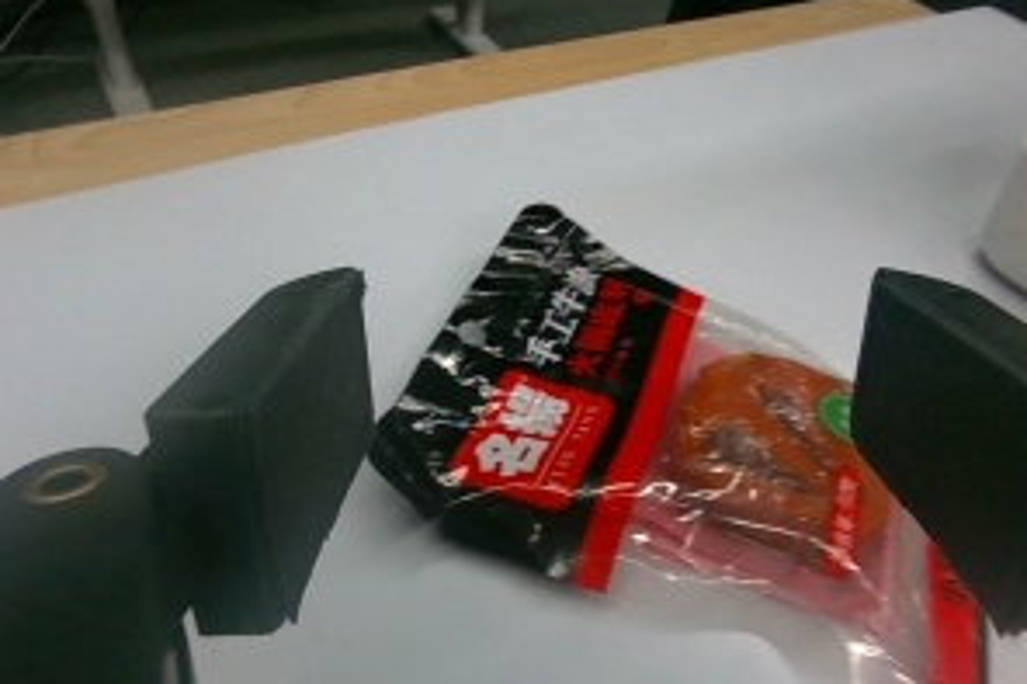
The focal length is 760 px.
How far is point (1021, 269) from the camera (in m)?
0.283
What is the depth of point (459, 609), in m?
0.175
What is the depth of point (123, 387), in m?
0.204
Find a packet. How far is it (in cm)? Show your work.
Position in the image: (612, 428)
Opposite edges: (439, 337), (983, 645)
Apparent size = √((983 - 439)² + (645 - 337)²) = 625 px
True size ≈ 15.5 cm
Distance = focal length · true size / apparent size = 760 · 15.5 / 625 = 18.8 cm
